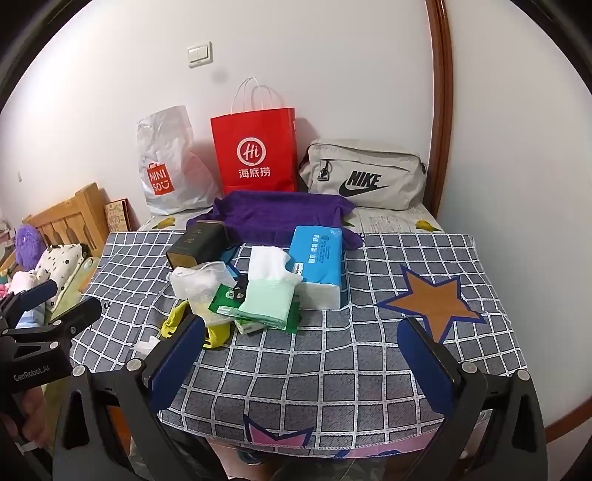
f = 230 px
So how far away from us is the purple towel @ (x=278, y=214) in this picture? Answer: Approximately 0.594 metres
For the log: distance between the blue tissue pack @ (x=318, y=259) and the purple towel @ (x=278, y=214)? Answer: Approximately 0.280 metres
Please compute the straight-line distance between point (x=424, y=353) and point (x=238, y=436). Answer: Approximately 0.241 metres
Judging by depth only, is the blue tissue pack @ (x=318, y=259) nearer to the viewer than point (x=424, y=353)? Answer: Nope
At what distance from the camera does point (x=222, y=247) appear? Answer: Approximately 0.463 metres
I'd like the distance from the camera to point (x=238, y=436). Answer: Approximately 0.192 metres
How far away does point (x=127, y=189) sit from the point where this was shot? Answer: Approximately 0.778 metres
